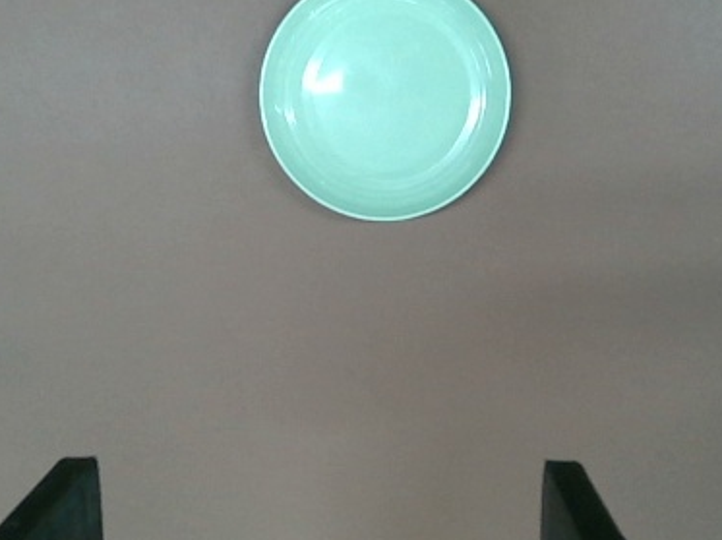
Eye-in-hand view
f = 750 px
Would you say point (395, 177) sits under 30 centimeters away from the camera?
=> no
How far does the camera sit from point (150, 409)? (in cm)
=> 68.0 centimeters
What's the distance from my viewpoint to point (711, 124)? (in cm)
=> 60.1 centimeters
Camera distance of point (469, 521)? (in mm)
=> 683 millimeters
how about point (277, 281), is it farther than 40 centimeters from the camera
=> yes
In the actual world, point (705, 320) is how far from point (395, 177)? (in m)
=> 0.289 meters
